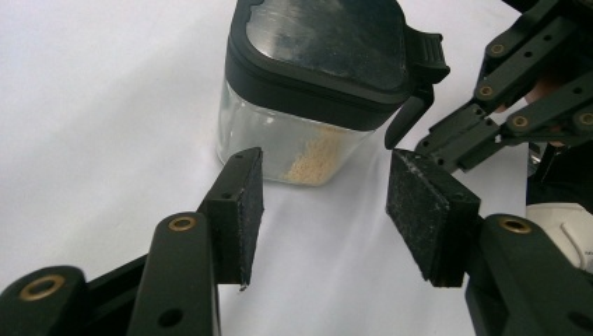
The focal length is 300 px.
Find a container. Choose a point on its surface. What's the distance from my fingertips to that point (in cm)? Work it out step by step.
Where the fingertips would meet: at (323, 173), depth ≈ 11.2 cm
Container: at (323, 73), depth ≈ 11.0 cm
Forward = object depth - fingertip depth = 11.0 - 11.2 = -0.2 cm
Right of the fingertips ≈ 0.0 cm
Down from the fingertips ≈ -3.6 cm
Distance = √(forward² + right² + down²) = √((-0.2)² + 0.0² + (-3.6)²) = 3.6 cm
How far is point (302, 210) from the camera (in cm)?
17.9
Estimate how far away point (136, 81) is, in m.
0.185
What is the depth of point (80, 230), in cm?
14.2
